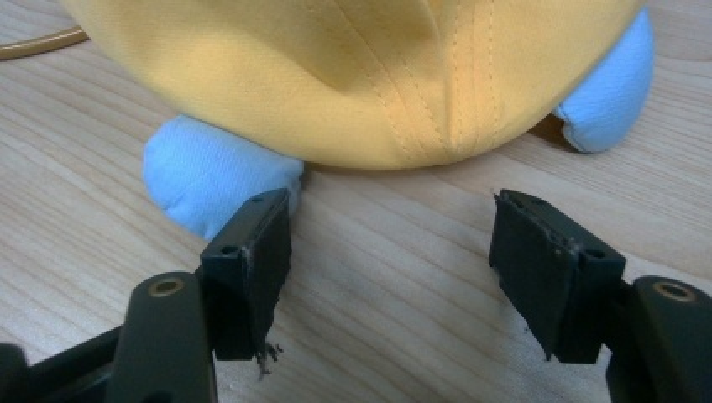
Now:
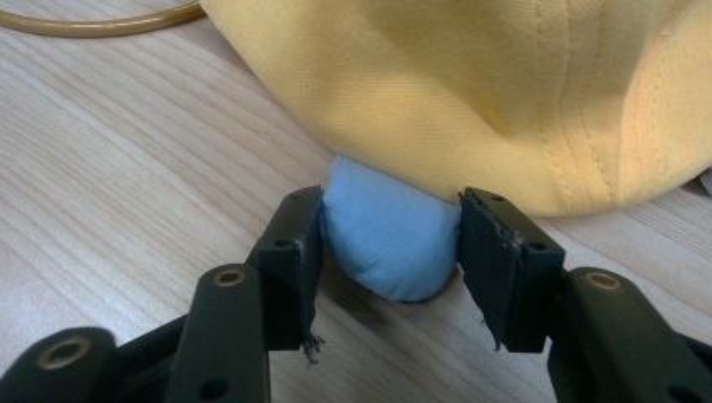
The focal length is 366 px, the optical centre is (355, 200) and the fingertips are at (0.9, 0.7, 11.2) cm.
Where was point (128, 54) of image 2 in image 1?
[34, 70]
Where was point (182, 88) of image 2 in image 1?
[82, 94]
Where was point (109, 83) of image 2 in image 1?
[13, 96]
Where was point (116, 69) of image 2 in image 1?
[21, 84]
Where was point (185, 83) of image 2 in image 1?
[85, 89]
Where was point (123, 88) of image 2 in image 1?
[26, 99]
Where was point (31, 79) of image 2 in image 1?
out of view
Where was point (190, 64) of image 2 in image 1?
[92, 73]
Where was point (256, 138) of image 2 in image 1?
[147, 129]
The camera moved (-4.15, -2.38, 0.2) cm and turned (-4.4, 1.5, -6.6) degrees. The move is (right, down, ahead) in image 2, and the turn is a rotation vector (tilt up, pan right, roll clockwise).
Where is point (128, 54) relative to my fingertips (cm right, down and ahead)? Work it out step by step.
Same point in image 1: (34, 70)
Lens distortion: small
With the camera's turn undone = (34, 70) rotated by (4.4, -1.5, 6.6) degrees = (25, -6)
Parallax in x = 25 - 128 = -103 px
Pixels from centre = 25 - 355 = -330 px
Depth = (focal length · move right - pixels from centre · move ahead) / parallax = (366 · (-4.15) - (-330) · 0.2) / (-103) = (-1518.9 - (-66)) / (-103) = -1452.9 / (-103) = 14.1 cm
Right of the camera = (x - centre x) · depth / focal length = (128 - 355) · 14.1 / 366 = -8.7 cm
Down from the camera = (y - centre y) · depth / focal length = (54 - 200) · 14.1 / 366 = -5.6 cm
Offset = (right, down, depth) - fingertips = (-8.7, -5.6, 14.1) - (0.9, 0.7, 11.2) = (-9.6, -6.3, 2.9) cm
Between the fingers? no
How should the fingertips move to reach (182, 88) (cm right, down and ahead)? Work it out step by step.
Same point in image 1: (82, 94)
Lens distortion: small
With the camera's turn undone = (82, 94) rotated by (4.4, -1.5, 6.6) degrees = (75, 27)
Parallax in x = 75 - 182 = -107 px
Pixels from centre = 75 - 355 = -280 px
Depth = (focal length · move right - pixels from centre · move ahead) / parallax = (366 · (-4.15) - (-280) · 0.2) / (-107) = (-1518.9 - (-56)) / (-107) = -1462.9 / (-107) = 13.7 cm
Right of the camera = (x - centre x) · depth / focal length = (182 - 355) · 13.7 / 366 = -6.5 cm
Down from the camera = (y - centre y) · depth / focal length = (88 - 200) · 13.7 / 366 = -4.2 cm
Offset = (right, down, depth) - fingertips = (-6.5, -4.2, 13.7) - (0.9, 0.7, 11.2) = (-7.4, -4.9, 2.5) cm
Between the fingers? no
